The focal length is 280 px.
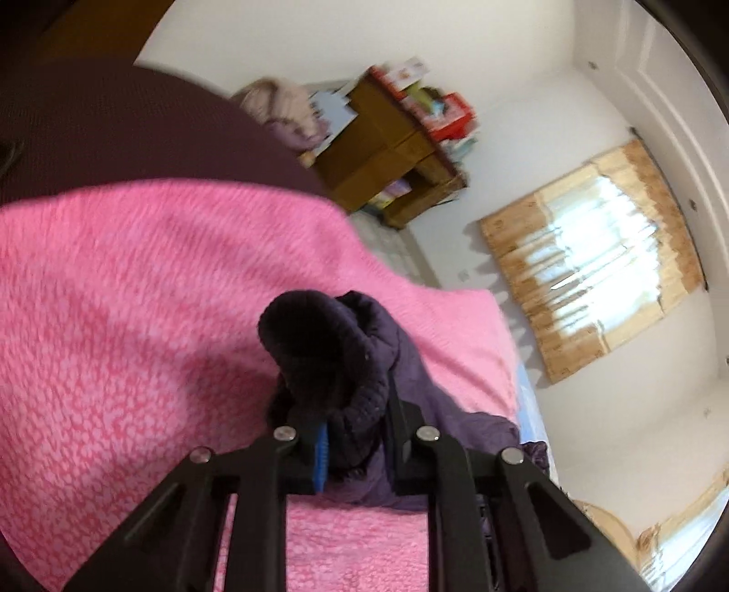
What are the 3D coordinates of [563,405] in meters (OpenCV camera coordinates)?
(1.767, 0.791, 1.818)

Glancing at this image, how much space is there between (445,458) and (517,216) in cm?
230.4

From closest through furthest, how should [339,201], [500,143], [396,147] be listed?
[396,147]
[339,201]
[500,143]

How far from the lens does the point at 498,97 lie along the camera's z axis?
64.19 inches

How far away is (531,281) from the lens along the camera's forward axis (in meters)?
1.855

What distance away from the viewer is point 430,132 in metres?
1.213

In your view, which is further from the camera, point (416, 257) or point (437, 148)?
point (416, 257)

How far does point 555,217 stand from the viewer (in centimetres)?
168.5

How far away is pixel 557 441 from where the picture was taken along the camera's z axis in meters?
1.839

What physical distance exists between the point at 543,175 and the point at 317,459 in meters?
2.518

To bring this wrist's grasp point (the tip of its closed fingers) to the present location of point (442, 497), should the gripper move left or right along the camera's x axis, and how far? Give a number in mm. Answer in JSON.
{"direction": "right", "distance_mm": 20}

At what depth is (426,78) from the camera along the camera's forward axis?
130.9 cm

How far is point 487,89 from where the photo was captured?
1515 mm

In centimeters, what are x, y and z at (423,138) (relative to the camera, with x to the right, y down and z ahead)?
(34.5, -89.0, 120.5)

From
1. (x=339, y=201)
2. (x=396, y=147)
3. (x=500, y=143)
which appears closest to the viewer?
(x=396, y=147)

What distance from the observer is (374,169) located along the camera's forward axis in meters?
1.346

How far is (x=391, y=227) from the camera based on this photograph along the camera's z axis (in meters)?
2.267

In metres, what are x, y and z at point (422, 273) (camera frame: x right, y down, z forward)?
(0.570, -0.341, 2.359)

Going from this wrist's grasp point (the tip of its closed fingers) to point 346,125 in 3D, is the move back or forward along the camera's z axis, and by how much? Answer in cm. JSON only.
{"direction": "forward", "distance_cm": 115.7}

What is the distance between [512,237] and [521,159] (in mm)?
709

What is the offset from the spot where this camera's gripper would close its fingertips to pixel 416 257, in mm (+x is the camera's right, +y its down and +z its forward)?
(524, -506, 2224)

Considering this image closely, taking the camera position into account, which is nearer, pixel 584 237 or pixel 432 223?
pixel 584 237

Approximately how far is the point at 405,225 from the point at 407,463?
2.406m

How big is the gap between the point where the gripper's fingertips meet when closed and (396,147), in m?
1.401

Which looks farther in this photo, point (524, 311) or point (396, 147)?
point (524, 311)

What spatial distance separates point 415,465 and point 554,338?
231.9 cm
